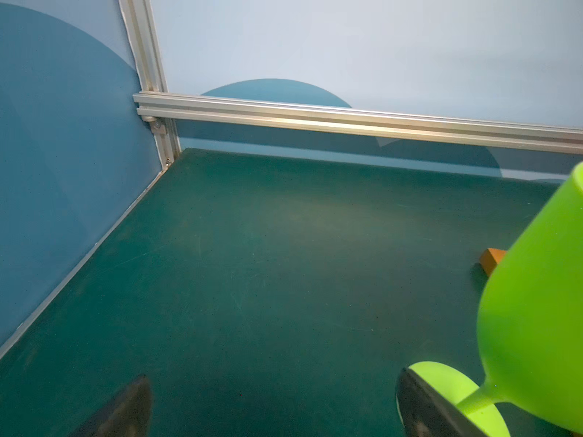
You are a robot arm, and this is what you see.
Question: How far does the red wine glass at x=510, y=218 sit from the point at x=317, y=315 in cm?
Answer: Red wine glass not visible.

Question: Is the table at x=268, y=265 nearer the camera than the point at x=453, y=127 is? True or false?
Answer: True.

